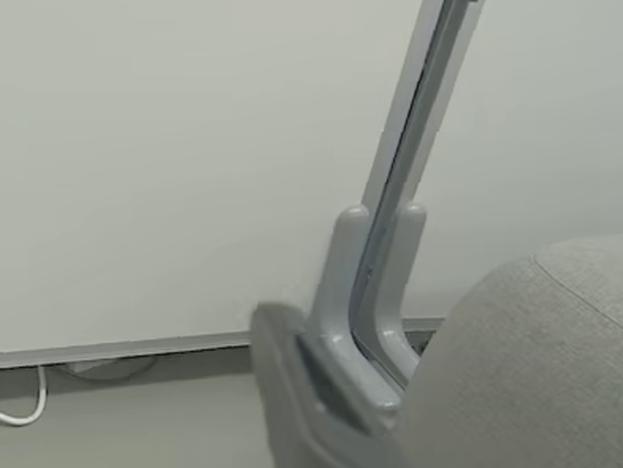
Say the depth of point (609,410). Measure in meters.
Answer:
0.53
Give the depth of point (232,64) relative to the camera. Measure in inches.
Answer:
29
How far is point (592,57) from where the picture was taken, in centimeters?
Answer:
97
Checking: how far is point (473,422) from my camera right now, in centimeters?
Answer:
62
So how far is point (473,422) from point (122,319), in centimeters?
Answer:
38
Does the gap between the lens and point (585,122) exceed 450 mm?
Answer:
yes
